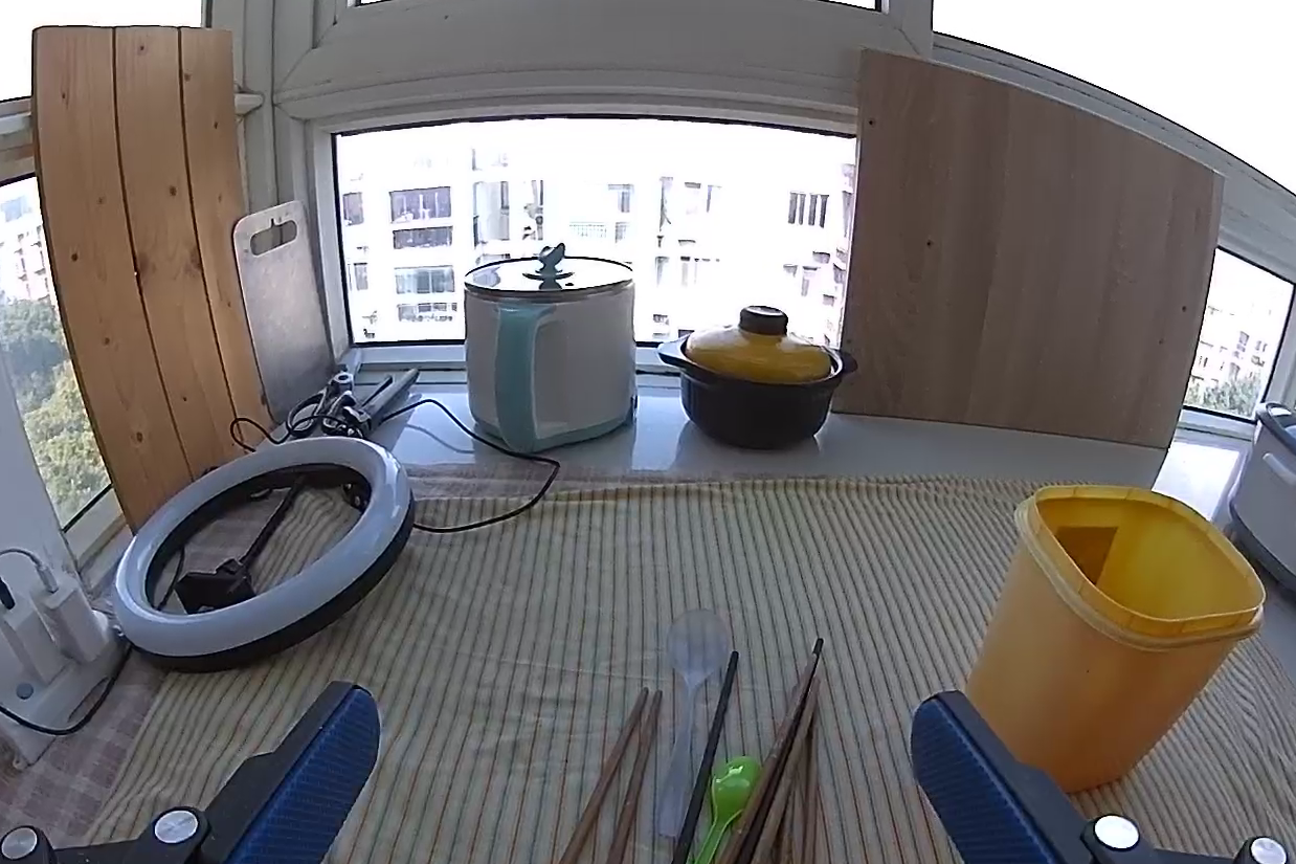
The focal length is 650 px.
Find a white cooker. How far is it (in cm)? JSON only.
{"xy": [549, 351], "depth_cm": 53.4}
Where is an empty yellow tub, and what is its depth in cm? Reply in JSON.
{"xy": [1114, 634], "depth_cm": 20.4}
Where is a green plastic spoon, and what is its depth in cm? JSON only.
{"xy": [711, 843], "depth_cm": 27.4}
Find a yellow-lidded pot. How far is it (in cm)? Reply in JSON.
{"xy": [758, 382], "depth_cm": 56.5}
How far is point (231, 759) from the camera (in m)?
0.280
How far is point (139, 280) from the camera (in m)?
0.388
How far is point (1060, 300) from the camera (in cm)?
61.7
